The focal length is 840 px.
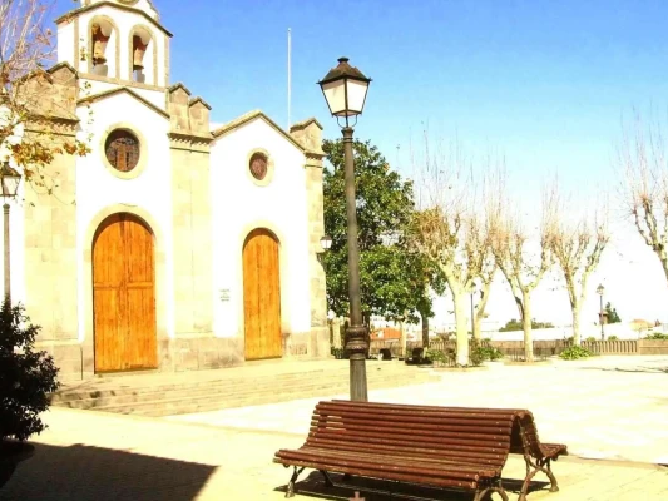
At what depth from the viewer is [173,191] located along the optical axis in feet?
74.6

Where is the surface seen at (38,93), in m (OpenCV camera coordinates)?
(-6.24, -3.32, 17.46)

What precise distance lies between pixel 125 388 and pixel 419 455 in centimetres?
1117

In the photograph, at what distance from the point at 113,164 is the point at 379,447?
616 inches

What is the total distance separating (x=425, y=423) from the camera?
768 cm

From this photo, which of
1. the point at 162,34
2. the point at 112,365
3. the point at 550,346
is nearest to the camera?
the point at 112,365

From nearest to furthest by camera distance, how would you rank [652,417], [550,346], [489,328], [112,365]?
1. [652,417]
2. [112,365]
3. [550,346]
4. [489,328]

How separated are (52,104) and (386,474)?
1585cm

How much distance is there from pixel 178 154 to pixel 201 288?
3.75 metres

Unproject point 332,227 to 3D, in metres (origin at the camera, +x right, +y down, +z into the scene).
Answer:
(-0.05, -0.89, 32.33)

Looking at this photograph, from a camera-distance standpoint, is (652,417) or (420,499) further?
(652,417)

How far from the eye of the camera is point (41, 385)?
7903 mm

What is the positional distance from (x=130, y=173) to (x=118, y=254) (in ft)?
7.13

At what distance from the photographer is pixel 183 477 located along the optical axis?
897cm

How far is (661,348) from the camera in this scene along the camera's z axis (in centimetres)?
3776

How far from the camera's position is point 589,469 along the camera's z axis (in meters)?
9.12

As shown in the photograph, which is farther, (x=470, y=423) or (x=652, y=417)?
(x=652, y=417)

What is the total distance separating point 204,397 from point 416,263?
15.8 metres

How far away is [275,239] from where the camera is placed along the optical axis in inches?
1000

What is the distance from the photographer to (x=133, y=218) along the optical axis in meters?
22.0

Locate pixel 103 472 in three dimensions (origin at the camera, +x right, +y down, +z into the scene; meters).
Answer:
(-2.61, 2.51, 9.38)

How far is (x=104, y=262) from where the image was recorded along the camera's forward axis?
21.3 m

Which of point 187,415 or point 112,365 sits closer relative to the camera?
point 187,415
